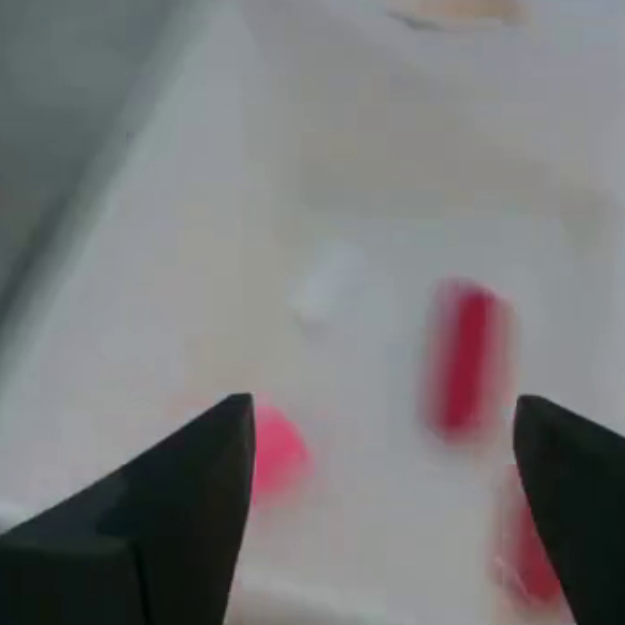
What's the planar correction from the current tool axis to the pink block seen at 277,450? 0.056 meters left / 0.201 meters down.
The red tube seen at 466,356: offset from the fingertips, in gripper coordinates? 0.094 meters right / 0.131 meters down / 0.330 meters forward.
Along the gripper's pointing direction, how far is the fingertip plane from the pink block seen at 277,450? ~0.303 meters.
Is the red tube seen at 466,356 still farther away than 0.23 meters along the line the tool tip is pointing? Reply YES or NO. YES.
